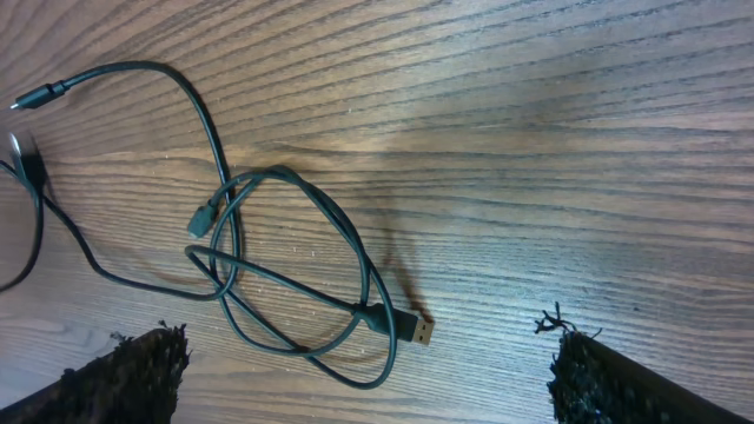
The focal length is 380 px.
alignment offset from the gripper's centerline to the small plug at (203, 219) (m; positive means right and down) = (-0.110, 0.036)
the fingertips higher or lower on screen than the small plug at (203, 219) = lower
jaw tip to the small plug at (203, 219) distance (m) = 0.187
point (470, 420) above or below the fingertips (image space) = below
